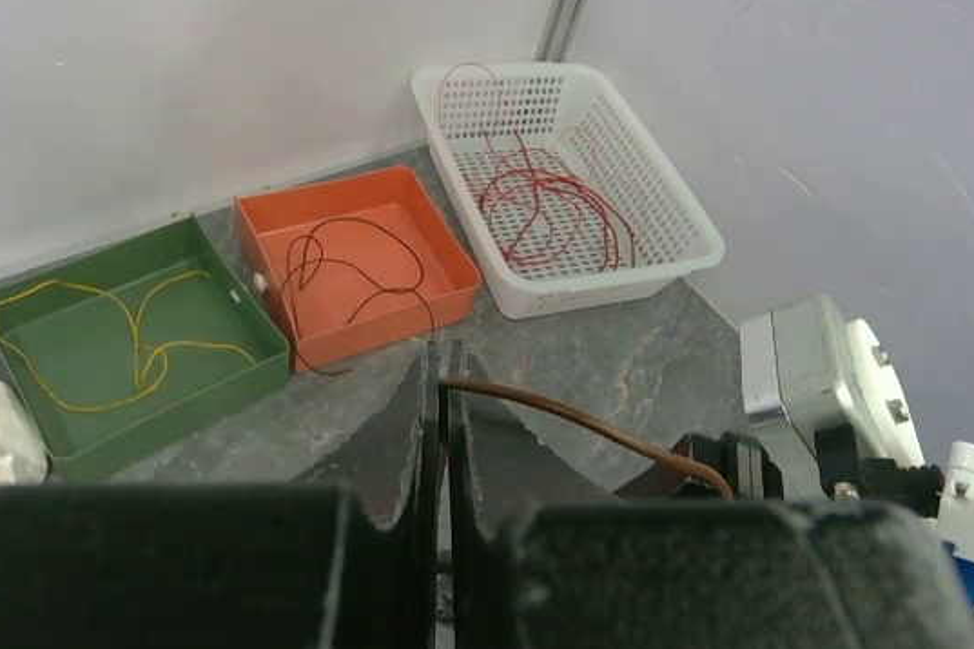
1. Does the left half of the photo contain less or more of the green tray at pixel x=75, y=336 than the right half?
More.
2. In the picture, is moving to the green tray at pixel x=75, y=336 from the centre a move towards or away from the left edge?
Towards.
